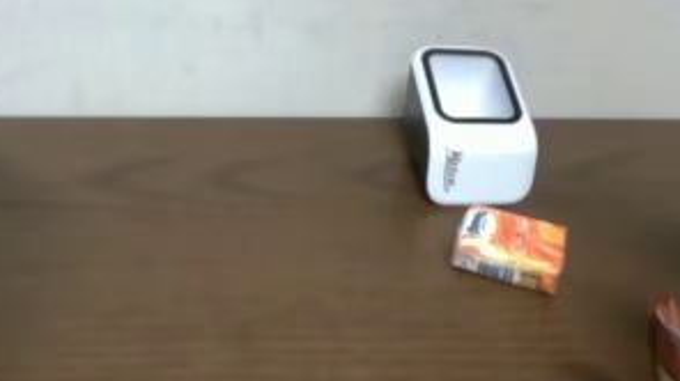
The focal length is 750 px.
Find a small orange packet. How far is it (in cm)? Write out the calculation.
Location: (508, 249)
Edge pixels: (458, 235), (563, 261)
Size in the image = sqrt((563 - 458)**2 + (261 - 235)**2) = 108 px
True size ~ 7.6 cm
Distance from the camera = focal length * true size / size in the image = 750 * 7.6 / 108 = 52.8 cm
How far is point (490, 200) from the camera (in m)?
0.596
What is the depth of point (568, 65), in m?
0.721
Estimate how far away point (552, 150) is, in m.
0.700
